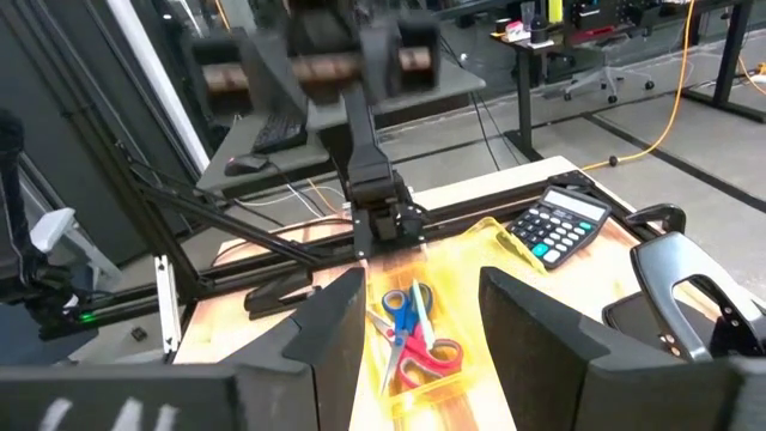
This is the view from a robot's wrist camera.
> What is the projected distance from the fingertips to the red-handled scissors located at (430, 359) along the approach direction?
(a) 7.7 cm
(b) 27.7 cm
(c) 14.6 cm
(b) 27.7 cm
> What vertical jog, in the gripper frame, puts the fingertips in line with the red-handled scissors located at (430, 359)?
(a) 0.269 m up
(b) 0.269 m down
(b) 0.269 m down
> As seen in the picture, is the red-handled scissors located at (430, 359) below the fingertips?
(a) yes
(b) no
(a) yes
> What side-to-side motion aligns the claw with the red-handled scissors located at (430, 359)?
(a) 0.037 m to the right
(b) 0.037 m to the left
(a) 0.037 m to the right
